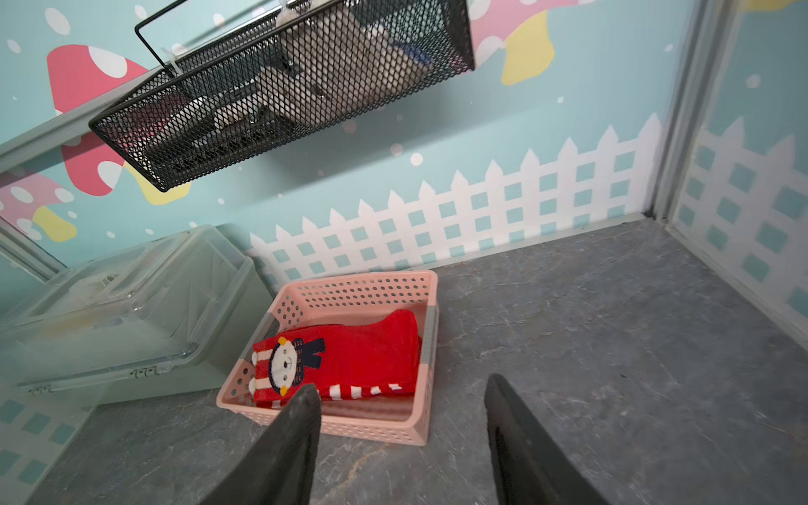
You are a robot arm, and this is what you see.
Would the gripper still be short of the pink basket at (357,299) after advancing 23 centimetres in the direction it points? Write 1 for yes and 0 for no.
1

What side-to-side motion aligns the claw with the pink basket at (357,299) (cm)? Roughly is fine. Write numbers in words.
left eight centimetres

